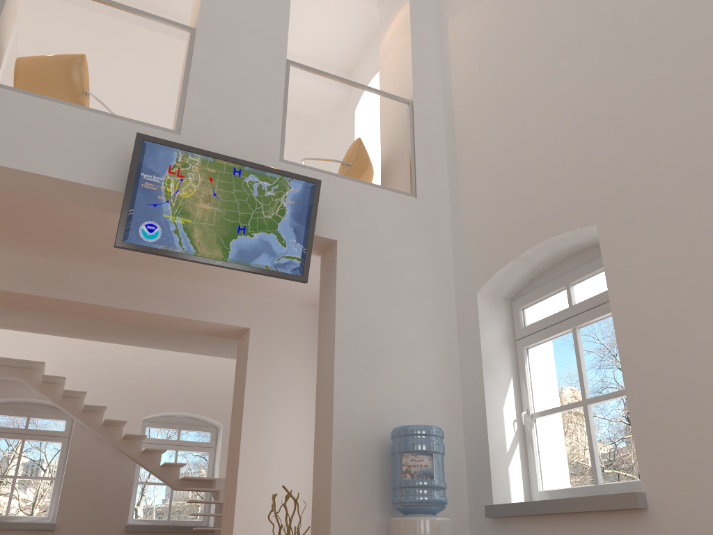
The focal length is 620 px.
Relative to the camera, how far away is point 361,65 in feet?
28.2

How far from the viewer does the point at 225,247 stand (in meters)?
4.45

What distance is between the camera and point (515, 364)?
16.2 feet

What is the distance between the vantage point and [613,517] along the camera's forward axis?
3.44 meters

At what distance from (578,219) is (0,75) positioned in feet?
13.5

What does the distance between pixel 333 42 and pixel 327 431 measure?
5803mm

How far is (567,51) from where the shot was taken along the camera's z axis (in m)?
4.57

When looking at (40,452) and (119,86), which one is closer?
(119,86)

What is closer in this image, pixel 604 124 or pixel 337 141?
pixel 604 124

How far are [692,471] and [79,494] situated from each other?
8.68 meters

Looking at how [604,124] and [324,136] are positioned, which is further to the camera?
[324,136]

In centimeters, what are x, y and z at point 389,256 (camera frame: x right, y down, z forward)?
(28, -10, 519)

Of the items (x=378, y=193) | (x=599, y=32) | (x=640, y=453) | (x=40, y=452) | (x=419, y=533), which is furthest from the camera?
(x=40, y=452)

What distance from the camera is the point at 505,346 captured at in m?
4.97

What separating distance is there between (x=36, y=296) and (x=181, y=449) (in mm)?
4927

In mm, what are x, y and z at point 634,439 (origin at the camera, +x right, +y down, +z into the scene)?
(1536, 948, 3411)

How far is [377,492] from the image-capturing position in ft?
14.3

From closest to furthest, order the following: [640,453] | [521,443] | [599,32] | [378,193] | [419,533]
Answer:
[640,453]
[419,533]
[599,32]
[521,443]
[378,193]

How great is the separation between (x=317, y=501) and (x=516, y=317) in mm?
2121

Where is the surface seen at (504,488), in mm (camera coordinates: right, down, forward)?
(1070, 1599, 4466)

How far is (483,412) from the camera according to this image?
4.68 m

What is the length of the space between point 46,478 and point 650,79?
9.55 metres

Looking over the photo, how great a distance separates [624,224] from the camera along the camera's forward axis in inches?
148
